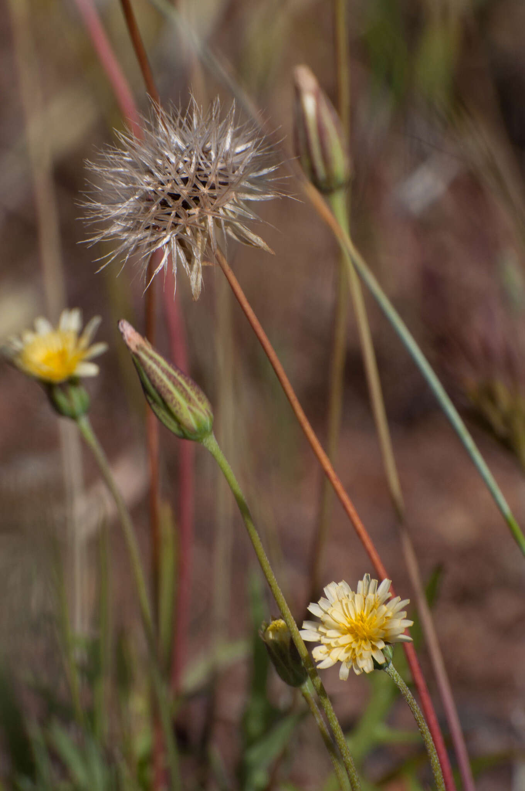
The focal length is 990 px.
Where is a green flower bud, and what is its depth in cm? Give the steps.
Position in the image: (319, 134)
Opposite edges: (300, 66), (333, 190)
Apparent size = √((333 − 300)² + (190 − 66)²) = 128 px
Physical size ≈ 2.2 cm
Distance = focal length × physical size ÷ apparent size = 990 × 2.2 ÷ 128 = 17.0 cm
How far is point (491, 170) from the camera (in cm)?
16.6
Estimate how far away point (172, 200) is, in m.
0.143
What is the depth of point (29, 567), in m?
0.198
